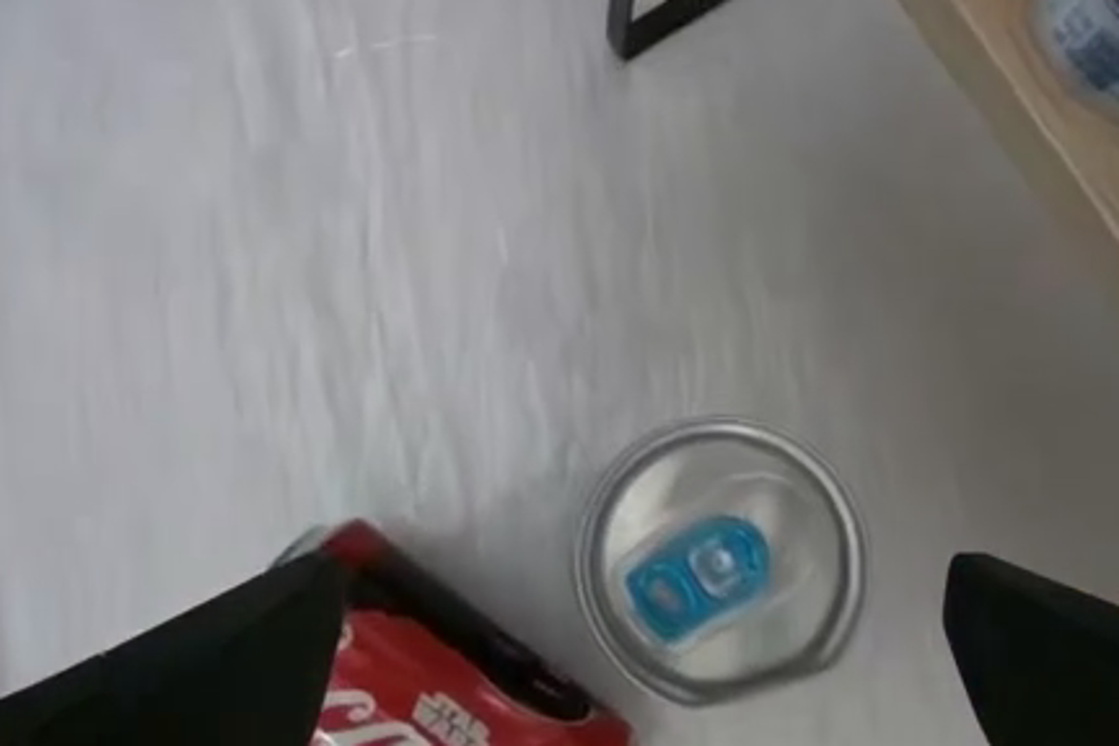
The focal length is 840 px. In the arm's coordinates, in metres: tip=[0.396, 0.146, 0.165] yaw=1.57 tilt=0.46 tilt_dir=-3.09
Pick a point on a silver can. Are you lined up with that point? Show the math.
Silver can: at (721, 560)
Going straight down, the gripper lands at: (623, 574)
Error right in the image ≈ 0.017 m
Error up in the image ≈ 0.003 m
Image right, in the arm's axes = (cos(yaw), sin(yaw)) = (cos(1.57), sin(1.57)) = (0.001, 1.000)
Image up, in the arm's axes = (-sin(yaw), cos(yaw)) = (-1.000, 0.001)
Move = error right * image right + error up * image up = 0.017 * (0.001, 1.000) + 0.003 * (-1.000, 0.001) = (-0.003, 0.017) m
Target = tip + move = (0.396, 0.146) + (-0.003, 0.017) = (0.393, 0.163) m
Distance to move = sqrt((-0.003)^2 + 0.017^2) = 0.017 m
Lined up (within 0.02 m)? 0.017 < 0.02, so yes
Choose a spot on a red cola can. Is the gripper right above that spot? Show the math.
Red cola can: at (488, 742)
Going straight down, the gripper lands at: (623, 574)
Error right in the image ≈ -0.031 m
Error up in the image ≈ -0.045 m
Image right, in the arm's axes = (cos(yaw), sin(yaw)) = (cos(1.57), sin(1.57)) = (0.001, 1.000)
Image up, in the arm's axes = (-sin(yaw), cos(yaw)) = (-1.000, 0.001)
Move = error right * image right + error up * image up = -0.031 * (0.001, 1.000) + (-0.045) * (-1.000, 0.001) = (0.045, -0.031) m
Target = tip + move = (0.396, 0.146) + (0.045, -0.031) = (0.441, 0.115) m
Distance to move = sqrt(0.045^2 + (-0.031)^2) = 0.055 m
Lined up (within 0.02 m)? 0.055 >= 0.02, so no
